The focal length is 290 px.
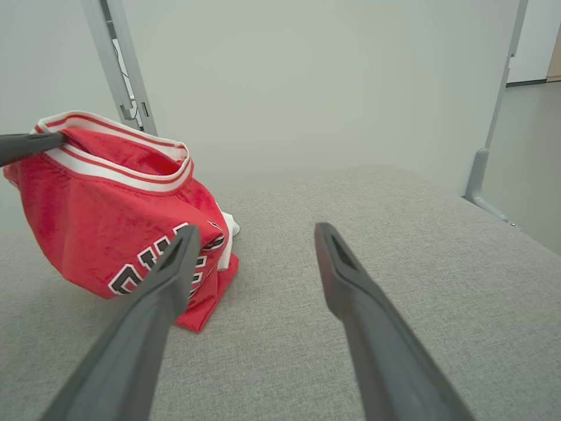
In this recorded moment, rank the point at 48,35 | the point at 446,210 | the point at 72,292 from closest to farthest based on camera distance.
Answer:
the point at 72,292, the point at 446,210, the point at 48,35

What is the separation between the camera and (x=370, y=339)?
2.78 inches

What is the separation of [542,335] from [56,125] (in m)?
0.425

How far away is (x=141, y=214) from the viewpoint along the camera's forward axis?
213 mm

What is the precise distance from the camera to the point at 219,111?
730 millimetres

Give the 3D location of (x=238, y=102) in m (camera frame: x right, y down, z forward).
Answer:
(-0.109, -0.280, 0.731)

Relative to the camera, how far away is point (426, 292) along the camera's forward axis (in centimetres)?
28.8

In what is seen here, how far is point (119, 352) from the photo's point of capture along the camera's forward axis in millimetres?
58

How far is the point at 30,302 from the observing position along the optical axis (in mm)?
279

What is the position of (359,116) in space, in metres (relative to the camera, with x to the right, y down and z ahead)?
(0.217, -0.262, 0.826)

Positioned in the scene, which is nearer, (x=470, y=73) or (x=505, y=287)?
(x=505, y=287)

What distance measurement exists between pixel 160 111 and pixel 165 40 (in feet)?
0.526

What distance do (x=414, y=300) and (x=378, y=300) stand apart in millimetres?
231

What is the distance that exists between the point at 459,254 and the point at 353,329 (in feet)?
1.020

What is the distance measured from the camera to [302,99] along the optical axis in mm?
768

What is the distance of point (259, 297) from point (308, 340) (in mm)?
61

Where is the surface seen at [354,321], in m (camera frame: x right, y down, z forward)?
(0.019, 0.029, 0.078)

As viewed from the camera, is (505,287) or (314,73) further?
(314,73)

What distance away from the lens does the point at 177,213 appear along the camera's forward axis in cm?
22.8

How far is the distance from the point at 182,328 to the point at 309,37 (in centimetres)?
71.0

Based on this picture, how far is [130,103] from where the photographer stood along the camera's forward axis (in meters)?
0.670

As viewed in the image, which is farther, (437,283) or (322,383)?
(437,283)

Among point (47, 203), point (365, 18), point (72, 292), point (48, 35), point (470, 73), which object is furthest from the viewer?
point (470, 73)
